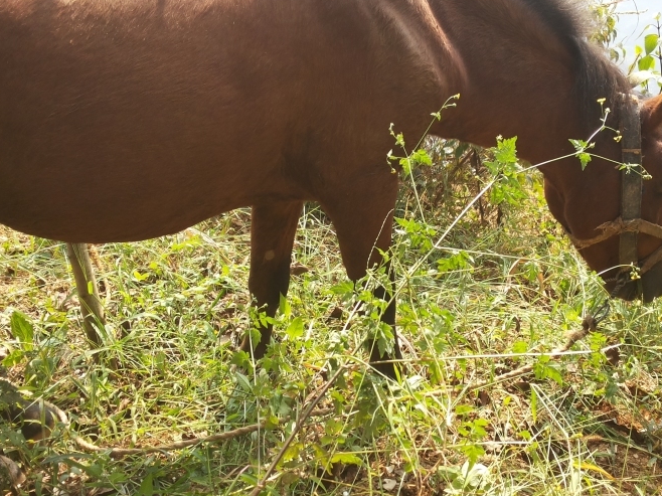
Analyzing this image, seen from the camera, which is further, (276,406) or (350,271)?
(350,271)

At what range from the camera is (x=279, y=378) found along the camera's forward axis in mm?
2310

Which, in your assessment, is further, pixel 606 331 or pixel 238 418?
pixel 606 331

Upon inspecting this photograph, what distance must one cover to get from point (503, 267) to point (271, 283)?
150 centimetres

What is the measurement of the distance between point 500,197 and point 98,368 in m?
2.15

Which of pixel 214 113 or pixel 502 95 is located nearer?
pixel 214 113

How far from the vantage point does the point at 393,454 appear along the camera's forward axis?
8.12ft

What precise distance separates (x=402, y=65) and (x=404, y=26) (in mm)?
179

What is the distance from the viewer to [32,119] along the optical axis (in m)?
2.04

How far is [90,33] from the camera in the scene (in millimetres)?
2029

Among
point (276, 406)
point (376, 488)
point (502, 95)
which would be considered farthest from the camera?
point (502, 95)

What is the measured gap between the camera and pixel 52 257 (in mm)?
4001

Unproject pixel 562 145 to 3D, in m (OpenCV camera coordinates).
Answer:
(1.22, -0.54, 2.90)

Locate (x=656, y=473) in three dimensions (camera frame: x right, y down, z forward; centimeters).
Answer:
(148, 102, 250)

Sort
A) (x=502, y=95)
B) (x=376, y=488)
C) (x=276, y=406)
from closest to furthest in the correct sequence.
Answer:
(x=276, y=406)
(x=376, y=488)
(x=502, y=95)

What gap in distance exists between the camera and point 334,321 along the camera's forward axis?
3393 millimetres

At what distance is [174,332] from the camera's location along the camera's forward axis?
323 cm

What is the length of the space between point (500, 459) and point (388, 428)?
1.68 feet

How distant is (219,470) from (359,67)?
1.78 meters

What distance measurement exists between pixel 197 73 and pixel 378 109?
775 mm

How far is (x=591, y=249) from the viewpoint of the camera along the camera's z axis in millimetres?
3141

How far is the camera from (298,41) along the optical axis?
2.35 metres

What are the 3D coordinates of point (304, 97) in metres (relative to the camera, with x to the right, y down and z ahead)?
(-0.11, -0.64, 2.42)
